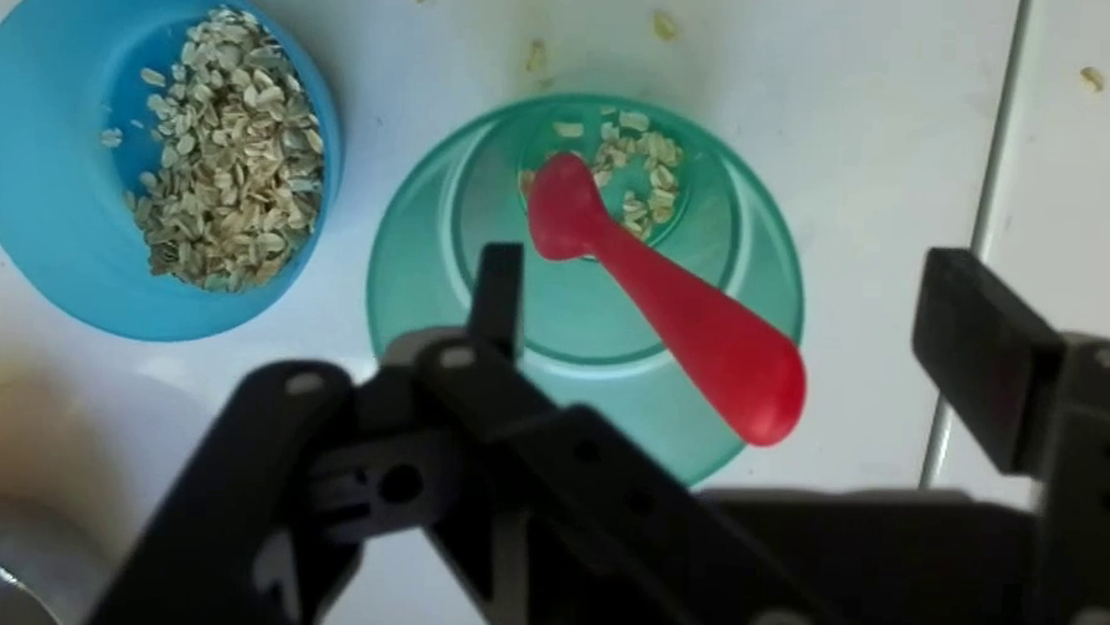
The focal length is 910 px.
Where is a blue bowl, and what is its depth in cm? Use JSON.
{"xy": [34, 152], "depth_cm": 30.7}
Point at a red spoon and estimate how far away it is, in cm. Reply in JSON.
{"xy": [693, 313], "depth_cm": 19.1}
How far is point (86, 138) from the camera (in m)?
0.33
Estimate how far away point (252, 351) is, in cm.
34.7
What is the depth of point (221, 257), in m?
0.31
